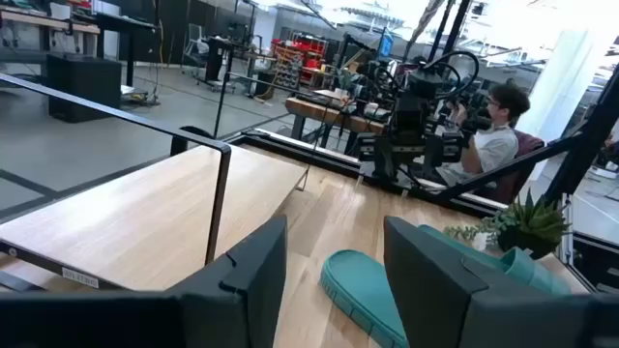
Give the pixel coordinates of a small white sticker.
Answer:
(78, 276)

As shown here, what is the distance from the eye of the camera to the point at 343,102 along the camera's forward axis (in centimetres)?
209.5

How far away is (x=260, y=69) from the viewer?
15.169ft

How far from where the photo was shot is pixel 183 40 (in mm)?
4419

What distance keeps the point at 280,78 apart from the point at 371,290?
14.796 feet

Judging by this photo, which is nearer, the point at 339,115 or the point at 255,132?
the point at 255,132

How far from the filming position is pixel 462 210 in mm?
749

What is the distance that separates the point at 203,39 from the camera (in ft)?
14.093

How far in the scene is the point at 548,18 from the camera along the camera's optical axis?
11.306ft

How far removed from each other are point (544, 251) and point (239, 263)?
67.0 cm

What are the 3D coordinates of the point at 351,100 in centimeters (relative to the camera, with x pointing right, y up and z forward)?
(25.9, 49.7, 202.9)

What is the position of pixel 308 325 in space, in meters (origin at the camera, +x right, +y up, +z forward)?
(-0.004, -0.155, 0.326)

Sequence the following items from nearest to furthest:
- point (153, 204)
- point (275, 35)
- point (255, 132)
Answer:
point (153, 204) → point (255, 132) → point (275, 35)

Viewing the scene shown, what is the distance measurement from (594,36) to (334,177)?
414.4 centimetres

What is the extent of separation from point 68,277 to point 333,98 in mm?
1974

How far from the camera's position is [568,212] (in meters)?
0.658

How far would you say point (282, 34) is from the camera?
4.317 m

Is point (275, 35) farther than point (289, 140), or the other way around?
point (275, 35)
